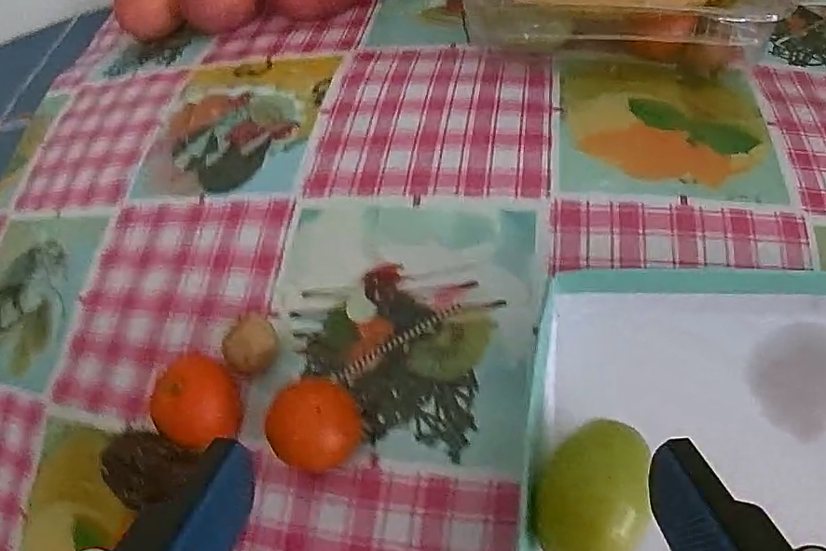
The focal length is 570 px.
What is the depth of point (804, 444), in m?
0.188
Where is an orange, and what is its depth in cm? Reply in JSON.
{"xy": [312, 423], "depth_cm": 19.8}
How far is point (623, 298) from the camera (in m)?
0.216
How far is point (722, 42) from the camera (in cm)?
25.1
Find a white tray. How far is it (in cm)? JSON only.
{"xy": [660, 351], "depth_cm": 21.6}
